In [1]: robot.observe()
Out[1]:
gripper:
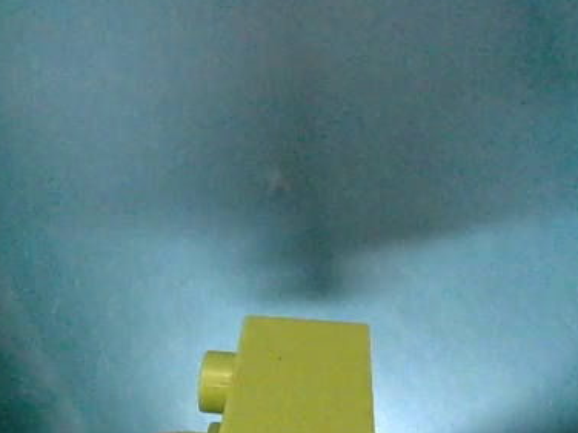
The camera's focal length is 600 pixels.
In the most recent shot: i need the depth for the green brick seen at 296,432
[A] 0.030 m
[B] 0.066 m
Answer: [B] 0.066 m
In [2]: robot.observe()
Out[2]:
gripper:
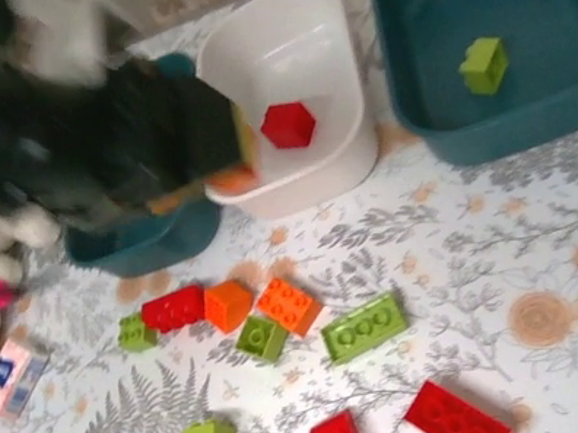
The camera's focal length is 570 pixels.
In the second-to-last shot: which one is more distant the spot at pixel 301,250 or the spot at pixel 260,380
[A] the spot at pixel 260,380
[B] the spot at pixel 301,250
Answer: [B] the spot at pixel 301,250
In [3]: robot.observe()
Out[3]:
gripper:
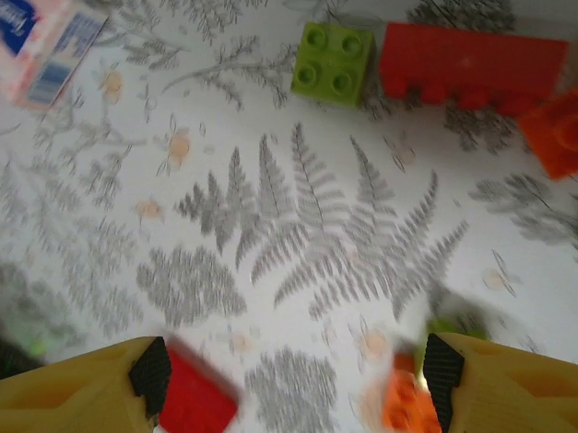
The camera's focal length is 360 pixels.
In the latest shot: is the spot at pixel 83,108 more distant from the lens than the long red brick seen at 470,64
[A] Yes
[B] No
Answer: [A] Yes
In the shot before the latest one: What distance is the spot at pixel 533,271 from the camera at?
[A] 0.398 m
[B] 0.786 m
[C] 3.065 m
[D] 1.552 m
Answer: [A] 0.398 m
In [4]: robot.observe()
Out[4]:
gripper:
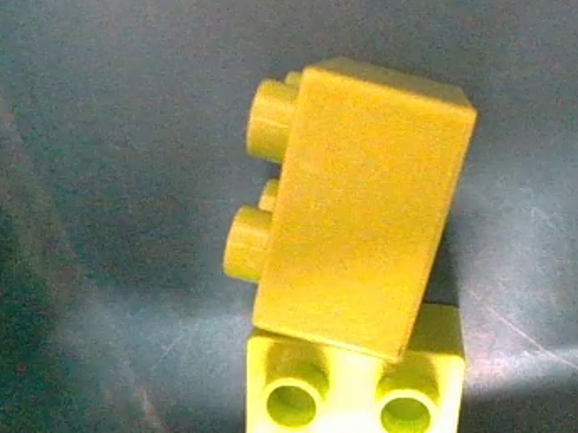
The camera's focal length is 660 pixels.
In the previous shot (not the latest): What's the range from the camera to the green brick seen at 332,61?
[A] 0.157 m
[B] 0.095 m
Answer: [A] 0.157 m
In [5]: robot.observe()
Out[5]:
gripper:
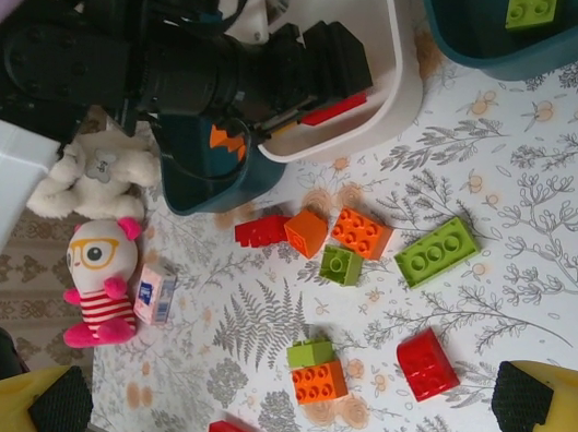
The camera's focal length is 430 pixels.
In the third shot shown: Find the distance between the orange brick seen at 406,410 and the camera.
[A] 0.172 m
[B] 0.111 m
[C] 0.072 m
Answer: [A] 0.172 m
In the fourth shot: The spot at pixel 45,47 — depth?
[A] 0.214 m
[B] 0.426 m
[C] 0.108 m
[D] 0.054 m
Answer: [C] 0.108 m
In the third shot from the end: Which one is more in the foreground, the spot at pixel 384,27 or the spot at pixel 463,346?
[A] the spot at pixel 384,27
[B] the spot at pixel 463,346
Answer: [B] the spot at pixel 463,346
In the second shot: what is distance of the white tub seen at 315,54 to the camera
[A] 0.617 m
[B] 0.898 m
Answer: [A] 0.617 m
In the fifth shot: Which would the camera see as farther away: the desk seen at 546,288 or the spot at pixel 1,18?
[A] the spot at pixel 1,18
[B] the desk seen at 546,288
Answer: [B] the desk seen at 546,288
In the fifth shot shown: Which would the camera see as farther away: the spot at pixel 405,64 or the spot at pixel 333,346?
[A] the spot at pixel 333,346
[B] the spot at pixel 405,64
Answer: [A] the spot at pixel 333,346
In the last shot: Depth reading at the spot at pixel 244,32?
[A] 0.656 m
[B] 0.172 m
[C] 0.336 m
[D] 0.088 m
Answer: [C] 0.336 m
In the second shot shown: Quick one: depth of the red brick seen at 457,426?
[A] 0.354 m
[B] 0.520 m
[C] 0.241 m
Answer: [A] 0.354 m
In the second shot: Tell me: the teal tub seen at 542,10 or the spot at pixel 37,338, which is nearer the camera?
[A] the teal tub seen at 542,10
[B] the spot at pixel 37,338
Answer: [A] the teal tub seen at 542,10
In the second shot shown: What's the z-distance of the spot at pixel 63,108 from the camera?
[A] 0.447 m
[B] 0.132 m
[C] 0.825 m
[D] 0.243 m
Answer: [D] 0.243 m
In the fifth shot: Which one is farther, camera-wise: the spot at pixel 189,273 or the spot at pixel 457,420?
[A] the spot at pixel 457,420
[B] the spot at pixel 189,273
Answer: [B] the spot at pixel 189,273
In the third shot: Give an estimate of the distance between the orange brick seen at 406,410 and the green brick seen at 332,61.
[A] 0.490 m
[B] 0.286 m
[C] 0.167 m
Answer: [C] 0.167 m
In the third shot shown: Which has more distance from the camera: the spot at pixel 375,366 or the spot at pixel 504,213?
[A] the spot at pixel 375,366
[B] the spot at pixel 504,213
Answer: [A] the spot at pixel 375,366
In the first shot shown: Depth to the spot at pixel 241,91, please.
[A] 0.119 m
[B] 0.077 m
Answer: [A] 0.119 m
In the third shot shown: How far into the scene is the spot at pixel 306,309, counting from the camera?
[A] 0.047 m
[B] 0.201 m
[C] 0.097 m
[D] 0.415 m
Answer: [B] 0.201 m
